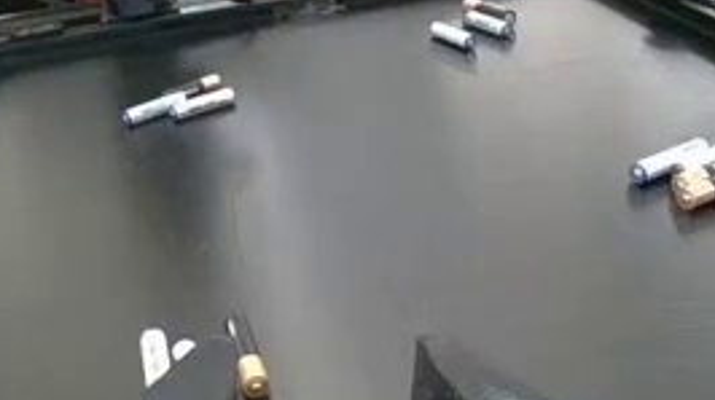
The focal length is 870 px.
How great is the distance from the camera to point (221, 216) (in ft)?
1.452

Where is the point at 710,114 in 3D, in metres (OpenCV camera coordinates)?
(0.192, -0.047, 0.513)

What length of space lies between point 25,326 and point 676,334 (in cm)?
26.5

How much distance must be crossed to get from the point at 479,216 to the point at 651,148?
112 mm

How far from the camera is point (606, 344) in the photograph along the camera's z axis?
0.339 meters

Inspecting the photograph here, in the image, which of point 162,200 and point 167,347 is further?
point 162,200

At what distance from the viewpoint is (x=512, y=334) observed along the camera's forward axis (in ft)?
1.134

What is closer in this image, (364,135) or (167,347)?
(167,347)

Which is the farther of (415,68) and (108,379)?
(415,68)

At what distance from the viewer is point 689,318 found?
35.0 centimetres

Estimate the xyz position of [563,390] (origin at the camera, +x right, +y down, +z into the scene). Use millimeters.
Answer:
(71, 68, 317)

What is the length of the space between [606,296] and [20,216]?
299 mm

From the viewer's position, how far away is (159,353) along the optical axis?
33.5cm

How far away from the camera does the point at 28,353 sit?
34.9cm

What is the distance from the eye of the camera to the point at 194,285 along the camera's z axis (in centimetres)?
38.9

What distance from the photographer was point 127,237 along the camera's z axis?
42.9 centimetres

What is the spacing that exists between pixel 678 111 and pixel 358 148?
17.8 cm
